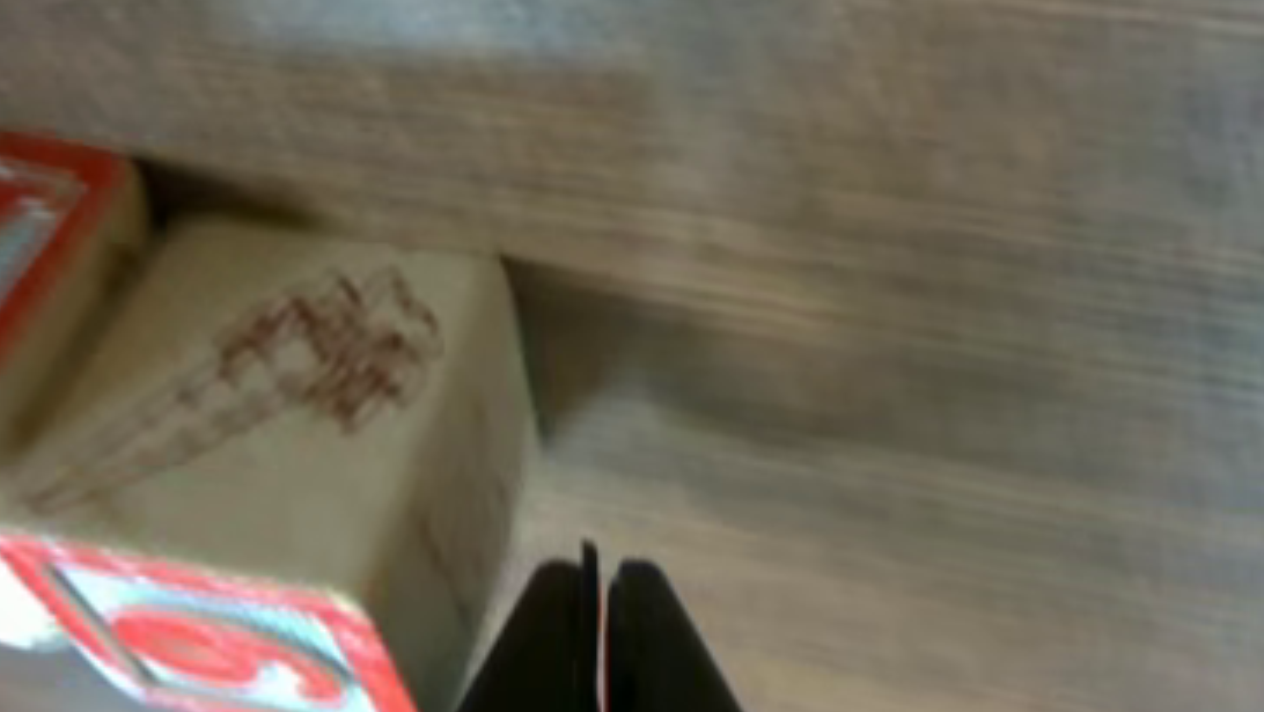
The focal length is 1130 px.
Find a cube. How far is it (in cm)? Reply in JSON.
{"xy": [251, 515], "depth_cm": 7.6}
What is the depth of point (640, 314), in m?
0.091
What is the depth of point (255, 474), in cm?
7.8
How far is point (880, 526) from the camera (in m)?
0.106
